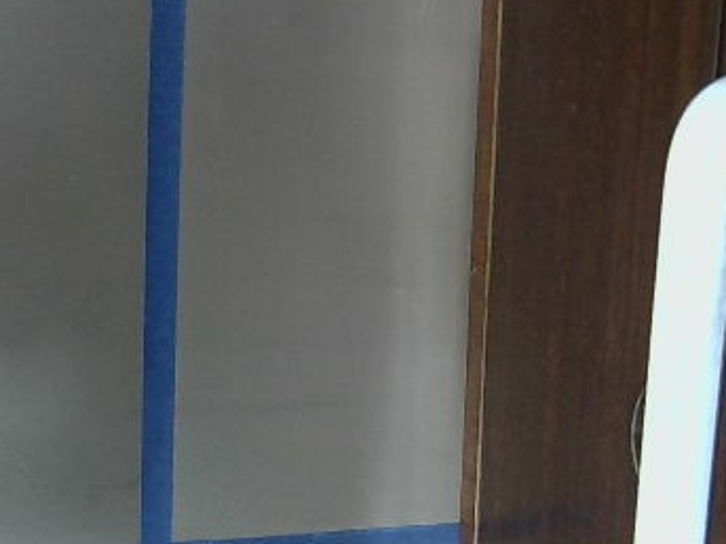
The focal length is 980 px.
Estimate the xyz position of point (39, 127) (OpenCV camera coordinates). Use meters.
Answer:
(-0.093, -0.042, 0.284)

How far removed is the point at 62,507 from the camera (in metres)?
0.297

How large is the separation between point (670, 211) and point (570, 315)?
102mm

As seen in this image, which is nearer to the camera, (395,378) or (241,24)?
(241,24)

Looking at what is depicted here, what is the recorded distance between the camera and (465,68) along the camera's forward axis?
329 millimetres

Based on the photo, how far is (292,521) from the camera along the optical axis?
324 millimetres

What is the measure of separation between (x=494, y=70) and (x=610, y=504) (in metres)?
0.141

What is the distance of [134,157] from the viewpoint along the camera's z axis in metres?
0.294

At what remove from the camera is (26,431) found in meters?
0.291

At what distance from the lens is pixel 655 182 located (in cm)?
24.5

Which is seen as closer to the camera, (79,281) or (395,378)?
(79,281)

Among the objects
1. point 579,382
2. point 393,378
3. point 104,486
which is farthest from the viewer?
point 393,378

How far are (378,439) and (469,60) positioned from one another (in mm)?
130

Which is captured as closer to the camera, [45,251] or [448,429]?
[45,251]

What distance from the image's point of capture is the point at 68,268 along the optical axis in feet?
0.954

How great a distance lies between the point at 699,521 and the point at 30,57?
0.706 ft

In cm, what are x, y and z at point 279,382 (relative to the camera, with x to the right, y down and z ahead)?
(-2.7, 3.6, 31.8)

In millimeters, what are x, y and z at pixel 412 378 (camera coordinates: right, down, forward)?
(17, 37, 334)

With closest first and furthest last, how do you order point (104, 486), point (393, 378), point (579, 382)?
point (579, 382)
point (104, 486)
point (393, 378)

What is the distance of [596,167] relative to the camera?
26.9cm

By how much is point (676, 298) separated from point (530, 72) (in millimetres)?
137

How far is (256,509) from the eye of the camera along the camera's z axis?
1.048ft

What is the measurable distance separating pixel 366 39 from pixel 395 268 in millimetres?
74
